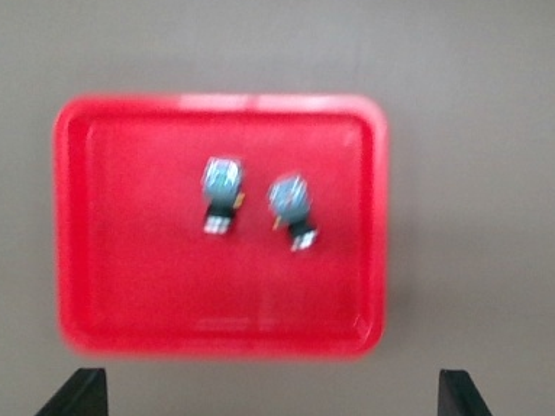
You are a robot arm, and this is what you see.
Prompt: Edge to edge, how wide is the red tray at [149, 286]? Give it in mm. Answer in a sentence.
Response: Edge to edge, the red tray at [149, 286] spans 344 mm.

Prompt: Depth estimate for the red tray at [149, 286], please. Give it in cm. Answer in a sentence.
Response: The red tray at [149, 286] is at a depth of 61.2 cm.

